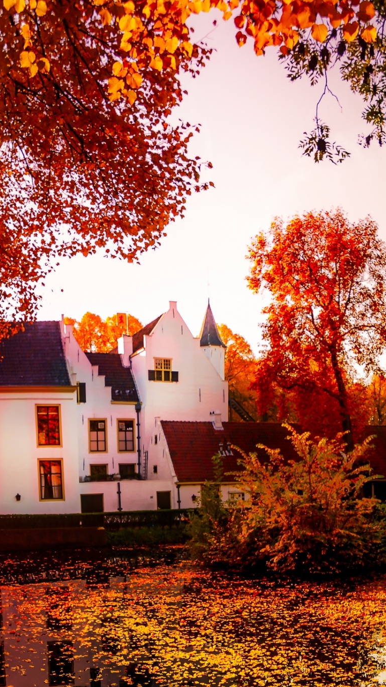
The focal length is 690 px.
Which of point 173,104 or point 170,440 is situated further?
point 170,440

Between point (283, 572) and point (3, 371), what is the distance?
1904 centimetres

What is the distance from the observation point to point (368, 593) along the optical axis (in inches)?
449

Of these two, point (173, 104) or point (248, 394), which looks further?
point (248, 394)

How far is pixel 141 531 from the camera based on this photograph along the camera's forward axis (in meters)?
24.3

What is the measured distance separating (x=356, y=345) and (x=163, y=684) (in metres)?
22.9

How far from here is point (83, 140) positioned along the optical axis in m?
8.66

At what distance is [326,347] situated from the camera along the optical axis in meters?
28.0

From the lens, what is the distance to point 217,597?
1153 centimetres

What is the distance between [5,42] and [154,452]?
1148 inches

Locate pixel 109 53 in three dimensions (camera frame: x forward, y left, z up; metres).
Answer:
(8.72, 1.03, 3.55)

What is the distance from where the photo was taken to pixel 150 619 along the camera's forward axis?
388 inches

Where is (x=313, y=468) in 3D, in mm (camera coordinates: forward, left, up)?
(14004, -2434, -2541)

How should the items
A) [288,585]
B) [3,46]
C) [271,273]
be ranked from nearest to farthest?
[3,46] → [288,585] → [271,273]

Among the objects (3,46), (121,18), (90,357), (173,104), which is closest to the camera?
(121,18)

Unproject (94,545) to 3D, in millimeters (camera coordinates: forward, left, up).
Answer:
(22976, 3308, -6763)

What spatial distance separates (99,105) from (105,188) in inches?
47.4

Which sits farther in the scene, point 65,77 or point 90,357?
point 90,357

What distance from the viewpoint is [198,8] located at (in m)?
4.90

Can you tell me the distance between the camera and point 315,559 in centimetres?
1355

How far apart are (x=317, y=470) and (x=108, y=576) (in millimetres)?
5450

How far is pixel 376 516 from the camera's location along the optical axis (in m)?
15.6

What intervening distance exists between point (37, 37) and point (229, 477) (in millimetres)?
27648
